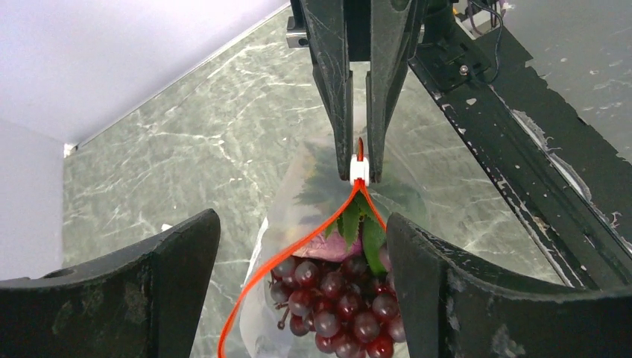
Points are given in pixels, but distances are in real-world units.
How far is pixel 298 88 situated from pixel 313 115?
0.208 feet

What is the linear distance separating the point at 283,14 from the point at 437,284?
0.616 m

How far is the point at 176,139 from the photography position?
0.593 meters

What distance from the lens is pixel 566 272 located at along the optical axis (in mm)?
317

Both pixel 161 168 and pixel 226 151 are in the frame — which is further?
pixel 161 168

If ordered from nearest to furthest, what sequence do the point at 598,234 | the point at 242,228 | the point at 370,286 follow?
the point at 370,286
the point at 598,234
the point at 242,228

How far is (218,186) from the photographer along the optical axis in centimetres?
51.9

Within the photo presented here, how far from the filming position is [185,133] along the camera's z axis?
0.588 meters

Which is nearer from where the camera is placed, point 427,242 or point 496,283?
point 496,283

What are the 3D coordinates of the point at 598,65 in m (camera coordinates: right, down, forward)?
(0.325, -0.133, 0.365)

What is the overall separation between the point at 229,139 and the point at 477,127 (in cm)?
37.6

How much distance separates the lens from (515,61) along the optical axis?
0.401 metres

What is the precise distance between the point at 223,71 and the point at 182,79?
101 mm

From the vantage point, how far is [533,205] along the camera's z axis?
348mm

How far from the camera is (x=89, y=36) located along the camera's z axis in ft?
1.859

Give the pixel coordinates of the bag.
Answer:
(294, 190)

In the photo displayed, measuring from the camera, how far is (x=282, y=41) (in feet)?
1.880

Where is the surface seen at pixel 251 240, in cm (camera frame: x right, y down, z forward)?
(-9.2, 8.6, 46.3)
